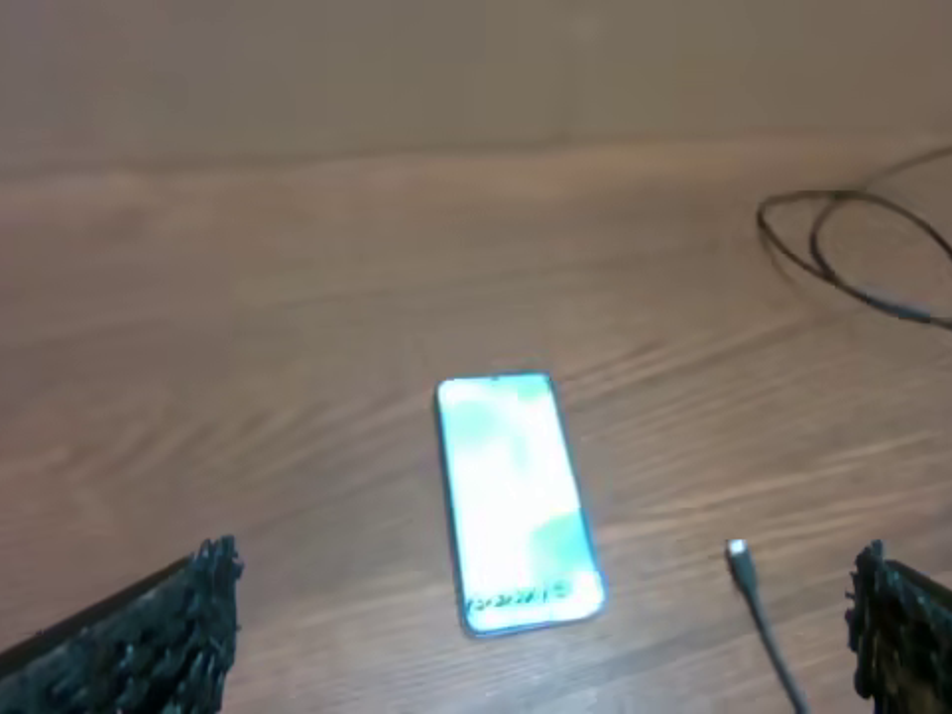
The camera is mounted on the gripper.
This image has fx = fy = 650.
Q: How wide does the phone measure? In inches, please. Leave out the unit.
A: 3
